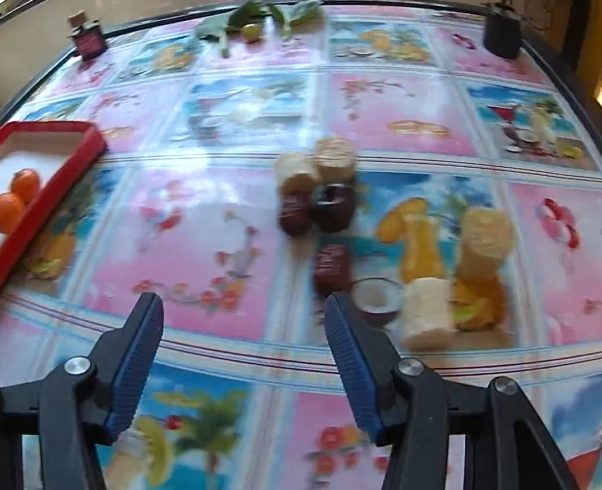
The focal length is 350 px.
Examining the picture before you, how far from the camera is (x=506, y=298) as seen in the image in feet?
0.560

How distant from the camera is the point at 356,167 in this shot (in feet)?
0.761

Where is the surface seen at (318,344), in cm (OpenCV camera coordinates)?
(0.9, 4.9, 16.7)

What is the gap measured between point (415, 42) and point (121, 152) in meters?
0.347

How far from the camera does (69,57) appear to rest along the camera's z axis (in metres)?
0.454

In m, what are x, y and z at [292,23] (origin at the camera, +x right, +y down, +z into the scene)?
(-0.001, -0.283, 0.379)

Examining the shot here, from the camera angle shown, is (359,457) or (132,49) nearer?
(359,457)

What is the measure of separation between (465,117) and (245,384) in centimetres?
26.4

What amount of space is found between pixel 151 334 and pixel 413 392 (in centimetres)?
7.7

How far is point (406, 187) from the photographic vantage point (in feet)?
0.723

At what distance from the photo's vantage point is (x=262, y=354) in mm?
165

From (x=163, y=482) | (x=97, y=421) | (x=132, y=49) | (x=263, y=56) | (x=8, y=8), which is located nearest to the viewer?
(x=97, y=421)

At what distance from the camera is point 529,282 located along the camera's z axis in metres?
0.174

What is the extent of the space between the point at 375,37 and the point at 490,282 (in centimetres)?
32.2

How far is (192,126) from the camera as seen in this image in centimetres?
27.5

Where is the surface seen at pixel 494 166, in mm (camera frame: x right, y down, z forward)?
(148, -54, 226)

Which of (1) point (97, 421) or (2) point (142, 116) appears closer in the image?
(1) point (97, 421)

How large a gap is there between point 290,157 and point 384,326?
4.44 inches

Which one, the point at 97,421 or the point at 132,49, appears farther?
the point at 132,49

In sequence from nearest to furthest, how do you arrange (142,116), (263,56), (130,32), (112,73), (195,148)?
1. (195,148)
2. (142,116)
3. (263,56)
4. (112,73)
5. (130,32)

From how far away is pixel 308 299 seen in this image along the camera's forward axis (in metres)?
0.181

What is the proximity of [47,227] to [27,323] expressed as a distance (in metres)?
0.086

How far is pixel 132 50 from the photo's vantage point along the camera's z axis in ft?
1.366
